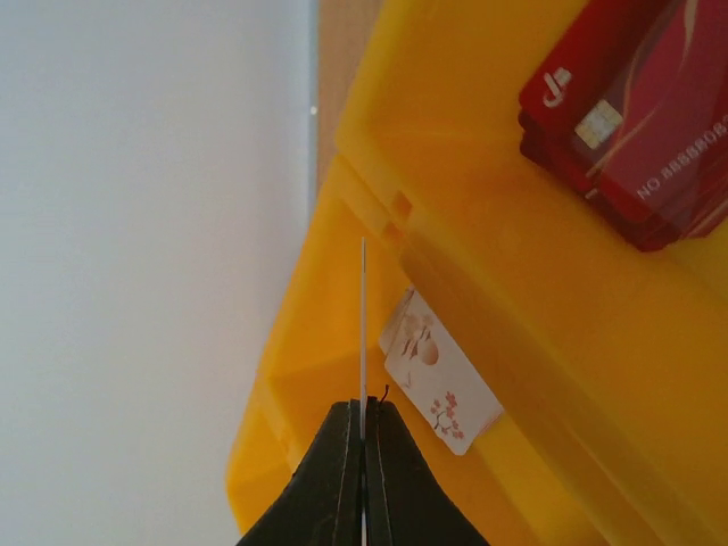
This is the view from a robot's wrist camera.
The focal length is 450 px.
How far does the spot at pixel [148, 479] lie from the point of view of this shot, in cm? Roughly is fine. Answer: Around 30 cm
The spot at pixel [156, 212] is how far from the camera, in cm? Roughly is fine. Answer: Around 26 cm
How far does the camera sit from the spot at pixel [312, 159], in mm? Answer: Around 307 mm
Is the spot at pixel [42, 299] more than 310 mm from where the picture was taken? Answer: No
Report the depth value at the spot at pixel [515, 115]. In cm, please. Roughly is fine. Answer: Around 14 cm
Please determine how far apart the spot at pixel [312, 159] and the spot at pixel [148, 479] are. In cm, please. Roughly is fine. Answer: Around 24 cm
